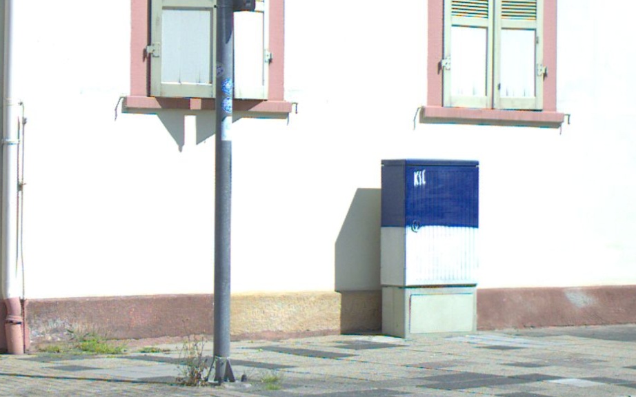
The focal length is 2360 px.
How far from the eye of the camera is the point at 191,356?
56.2 feet

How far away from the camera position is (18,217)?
1666cm

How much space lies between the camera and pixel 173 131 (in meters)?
17.5

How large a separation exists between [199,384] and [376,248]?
387 centimetres

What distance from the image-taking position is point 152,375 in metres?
15.5

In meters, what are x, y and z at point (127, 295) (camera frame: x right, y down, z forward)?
(-1.39, 0.70, 17.22)

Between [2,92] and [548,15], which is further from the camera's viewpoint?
[548,15]

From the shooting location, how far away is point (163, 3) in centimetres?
1740

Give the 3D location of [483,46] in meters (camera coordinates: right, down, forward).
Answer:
(1.34, -1.23, 19.27)

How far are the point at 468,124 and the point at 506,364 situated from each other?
2828 millimetres

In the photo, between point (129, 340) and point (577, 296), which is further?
point (577, 296)

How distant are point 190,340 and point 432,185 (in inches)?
90.6

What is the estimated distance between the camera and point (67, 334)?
664 inches

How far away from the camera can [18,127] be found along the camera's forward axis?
16.6 metres

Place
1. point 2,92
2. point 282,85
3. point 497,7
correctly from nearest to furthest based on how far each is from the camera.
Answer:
point 2,92, point 282,85, point 497,7

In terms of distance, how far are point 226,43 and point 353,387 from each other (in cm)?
338

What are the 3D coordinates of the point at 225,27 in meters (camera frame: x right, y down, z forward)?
(-0.69, -1.26, 17.48)

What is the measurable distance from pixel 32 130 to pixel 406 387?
11.1ft

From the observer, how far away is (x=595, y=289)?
65.7ft

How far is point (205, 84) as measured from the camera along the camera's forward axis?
57.3ft

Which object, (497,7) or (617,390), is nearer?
(617,390)

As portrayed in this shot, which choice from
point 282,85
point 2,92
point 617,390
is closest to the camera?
point 617,390

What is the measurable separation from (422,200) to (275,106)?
1400 millimetres
